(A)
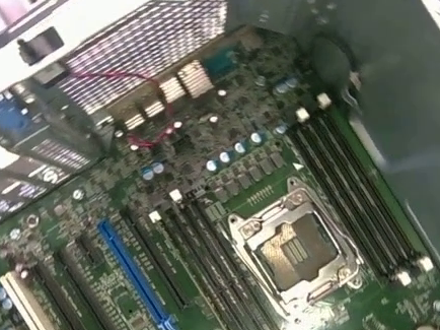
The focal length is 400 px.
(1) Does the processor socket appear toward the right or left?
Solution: Right.
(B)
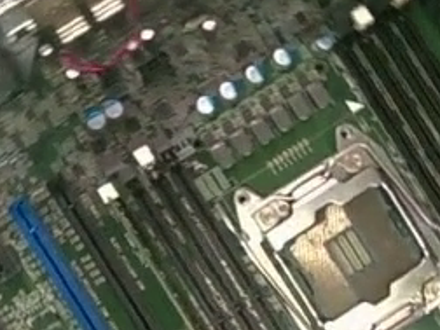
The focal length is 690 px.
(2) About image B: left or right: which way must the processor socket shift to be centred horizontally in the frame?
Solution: Left.
